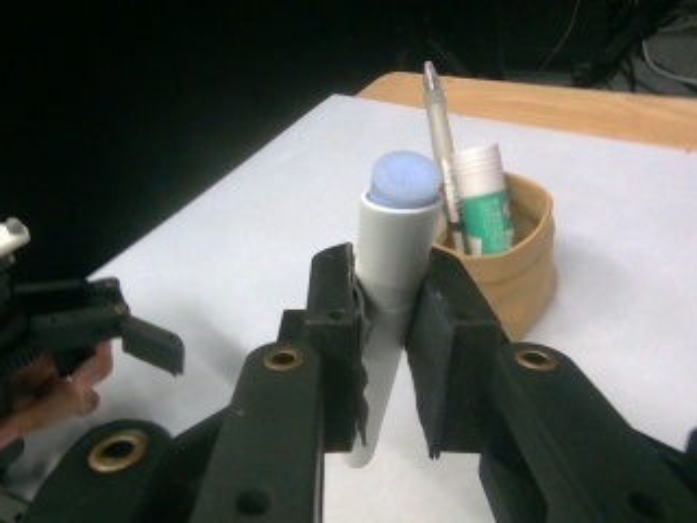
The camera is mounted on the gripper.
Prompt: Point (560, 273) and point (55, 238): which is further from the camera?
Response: Point (55, 238).

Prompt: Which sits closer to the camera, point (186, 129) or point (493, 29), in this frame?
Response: Point (186, 129).

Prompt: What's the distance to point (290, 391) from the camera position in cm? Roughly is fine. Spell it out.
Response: Six centimetres.

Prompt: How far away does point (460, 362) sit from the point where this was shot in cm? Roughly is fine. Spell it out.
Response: Eight centimetres.

